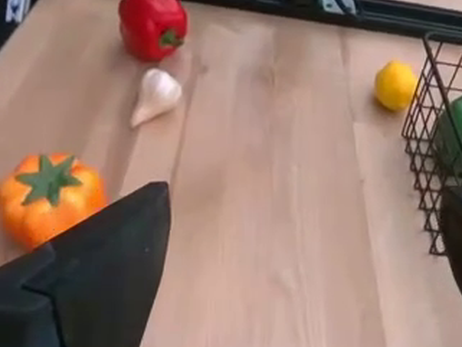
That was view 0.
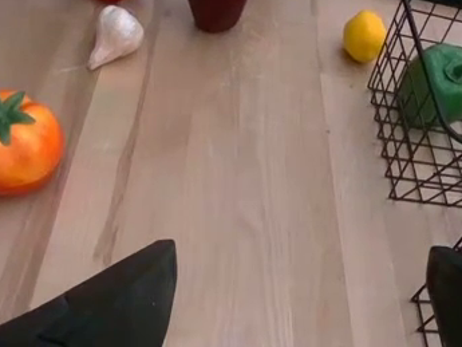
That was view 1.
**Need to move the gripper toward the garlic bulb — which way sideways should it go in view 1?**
Left

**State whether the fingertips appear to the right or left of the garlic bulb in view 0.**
Right

